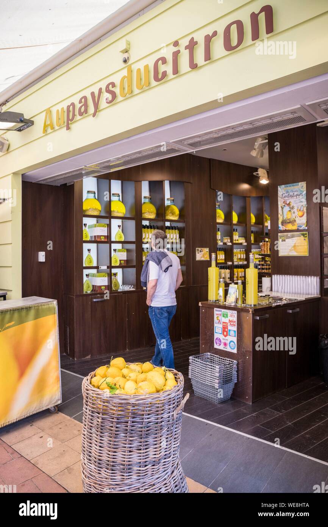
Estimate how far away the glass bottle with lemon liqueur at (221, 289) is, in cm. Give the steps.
Edges: (221, 278), (221, 303)
Physical span ≈ 26.6 cm
Span in pixels = 303 − 278 = 25 px
Focal length ≈ 360 px
Depth = focal length × physical span / span in pixels = 360 × 26.6 / 25 = 383.0 cm
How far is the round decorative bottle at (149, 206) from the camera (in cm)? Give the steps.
Edges: (149, 196), (149, 219)
Physical span ≈ 38.3 cm
Span in pixels = 219 − 196 = 23 px
Depth = focal length × physical span / span in pixels = 360 × 38.3 / 23 = 599.5 cm
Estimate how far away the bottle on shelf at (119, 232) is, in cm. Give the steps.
Edges: (119, 224), (119, 241)
Physical span ≈ 26.2 cm
Span in pixels = 241 − 224 = 17 px
Depth = focal length × physical span / span in pixels = 360 × 26.2 / 17 = 554.8 cm
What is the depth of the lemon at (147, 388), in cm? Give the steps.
Edges: (137, 387), (155, 387)
Physical span ≈ 8.4 cm
Span in pixels = 155 − 137 = 18 px
Depth = focal length × physical span / span in pixels = 360 × 8.4 / 18 = 168.0 cm
